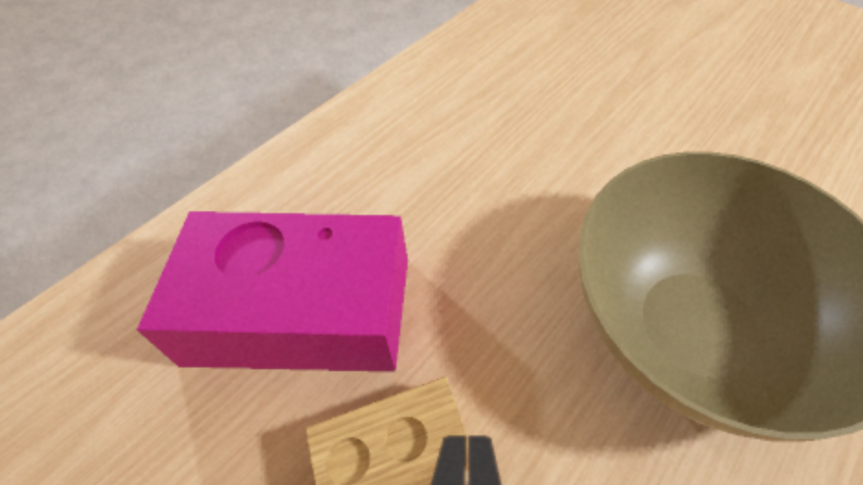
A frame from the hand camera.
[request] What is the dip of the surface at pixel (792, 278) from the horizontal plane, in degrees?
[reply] 49
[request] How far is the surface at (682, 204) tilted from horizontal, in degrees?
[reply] 59
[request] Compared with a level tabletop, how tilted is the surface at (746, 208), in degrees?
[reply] 62
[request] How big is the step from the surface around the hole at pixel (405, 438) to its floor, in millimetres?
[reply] 7
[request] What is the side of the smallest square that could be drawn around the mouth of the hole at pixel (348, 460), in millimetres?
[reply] 24
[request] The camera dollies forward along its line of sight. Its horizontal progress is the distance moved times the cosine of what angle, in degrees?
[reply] 56
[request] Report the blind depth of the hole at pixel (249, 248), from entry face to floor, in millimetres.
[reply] 6
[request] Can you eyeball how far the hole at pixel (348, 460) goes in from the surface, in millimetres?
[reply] 6
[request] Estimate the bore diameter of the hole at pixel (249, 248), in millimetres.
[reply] 44
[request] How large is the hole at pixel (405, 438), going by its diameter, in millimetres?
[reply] 24
